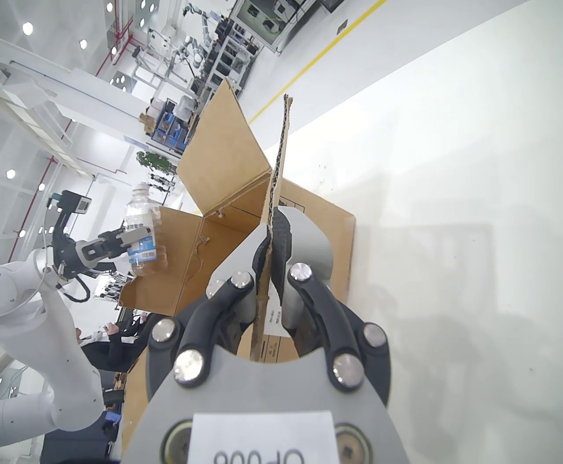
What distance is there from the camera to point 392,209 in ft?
0.92

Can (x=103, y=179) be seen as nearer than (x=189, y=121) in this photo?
No

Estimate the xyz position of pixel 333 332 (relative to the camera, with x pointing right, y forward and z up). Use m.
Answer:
(0.020, 0.065, -0.034)

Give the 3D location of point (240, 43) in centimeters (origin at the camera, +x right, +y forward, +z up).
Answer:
(-65.2, 443.8, 400.3)

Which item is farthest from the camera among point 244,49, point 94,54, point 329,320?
point 94,54

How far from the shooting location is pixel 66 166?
6.16 m

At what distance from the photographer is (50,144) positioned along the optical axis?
5.08 m

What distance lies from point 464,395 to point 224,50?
5963mm

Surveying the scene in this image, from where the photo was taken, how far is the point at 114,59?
5.30 metres

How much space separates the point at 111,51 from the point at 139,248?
8.04 meters

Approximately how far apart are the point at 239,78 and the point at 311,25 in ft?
8.16

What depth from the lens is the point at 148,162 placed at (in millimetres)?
5942

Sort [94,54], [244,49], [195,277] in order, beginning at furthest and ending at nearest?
[94,54] → [244,49] → [195,277]

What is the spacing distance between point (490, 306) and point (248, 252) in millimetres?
224

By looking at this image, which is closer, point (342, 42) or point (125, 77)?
point (342, 42)

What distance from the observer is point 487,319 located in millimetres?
167

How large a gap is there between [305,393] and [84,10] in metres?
7.76

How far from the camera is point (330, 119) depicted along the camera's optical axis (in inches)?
18.31

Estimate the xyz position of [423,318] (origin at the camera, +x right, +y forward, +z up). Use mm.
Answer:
(162, 212, -99)

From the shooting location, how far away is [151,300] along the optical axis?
1.441 ft

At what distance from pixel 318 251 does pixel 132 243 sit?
419mm

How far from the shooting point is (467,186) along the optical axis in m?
0.21
